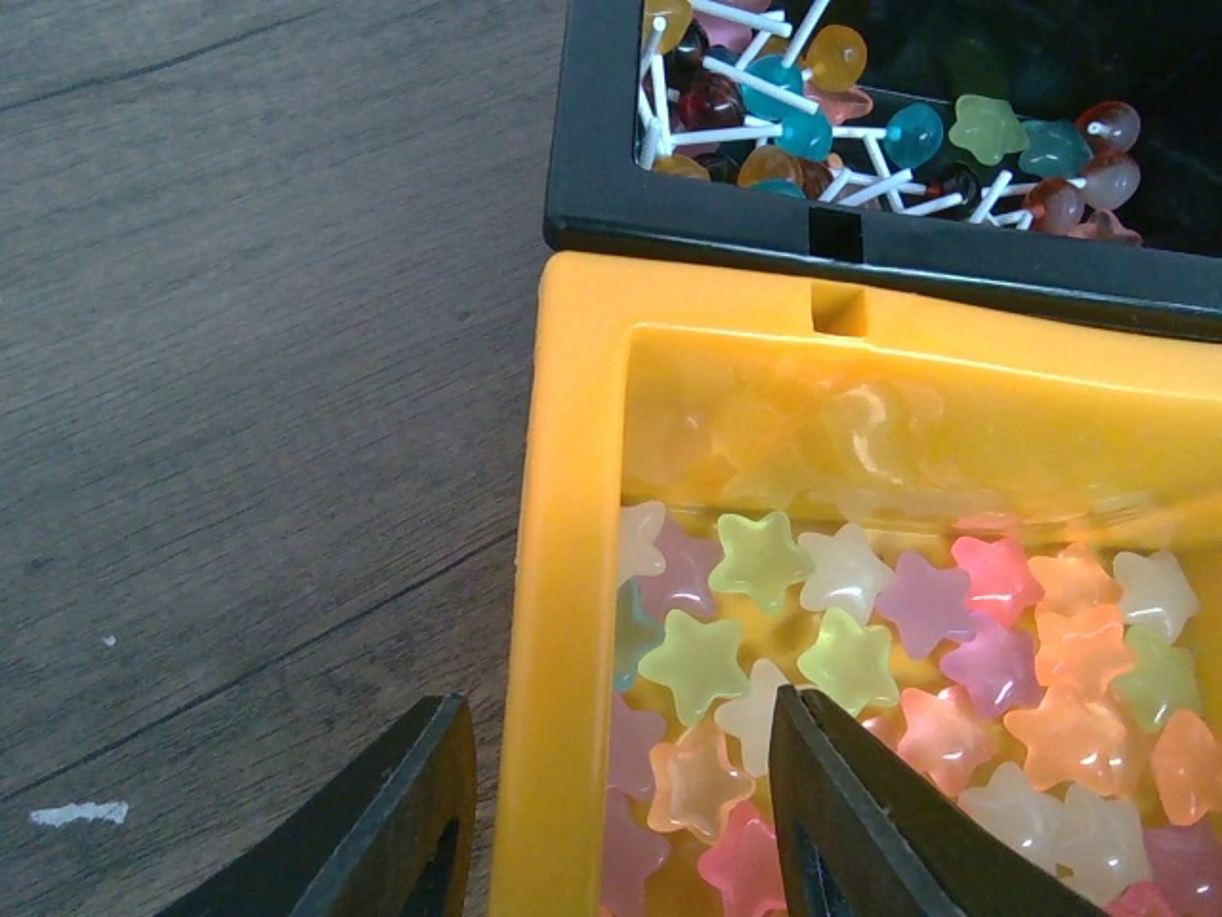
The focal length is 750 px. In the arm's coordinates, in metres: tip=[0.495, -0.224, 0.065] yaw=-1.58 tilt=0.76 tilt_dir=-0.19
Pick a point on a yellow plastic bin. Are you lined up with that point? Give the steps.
Yellow plastic bin: pixel (718, 390)
Where the gripper would land if lowered straight down: (579, 727)
Offset right in the image ≈ 0.012 m
Offset up in the image ≈ 0.043 m
Image right, in the arm's axes = (cos(yaw), sin(yaw)) = (cos(-1.58), sin(-1.58)) = (-0.009, -1.000)
Image up, in the arm's axes = (-sin(yaw), cos(yaw)) = (1.000, -0.009)
Move = offset right × image right + offset up × image up = 0.012 × (-0.009, -1.000) + 0.043 × (1.000, -0.009) = (0.043, -0.012) m
Goal = tip + move = (0.495, -0.224) + (0.043, -0.012) = (0.538, -0.236) m
Length of the move = √(0.043² + (-0.012)²) = 0.045 m
Lined up (within 0.02 m)? 0.045 ≥ 0.02, so no
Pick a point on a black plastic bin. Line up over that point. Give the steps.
Black plastic bin: pixel (1066, 56)
Where the gripper would land if lowered straight down: (579, 727)
Offset right in the image ≈ 0.118 m
Offset up in the image ≈ 0.156 m
Image right, in the arm's axes = (cos(yaw), sin(yaw)) = (cos(-1.58), sin(-1.58)) = (-0.009, -1.000)
Image up, in the arm's axes = (-sin(yaw), cos(yaw)) = (1.000, -0.009)
Move = offset right × image right + offset up × image up = 0.118 × (-0.009, -1.000) + 0.156 × (1.000, -0.009) = (0.155, -0.119) m
Goal = tip + move = (0.495, -0.224) + (0.155, -0.119) = (0.650, -0.343) m
Length of the move = √(0.155² + (-0.119)²) = 0.195 m
Lined up before the move (within 0.02 m)? 0.195 ≥ 0.02, so no
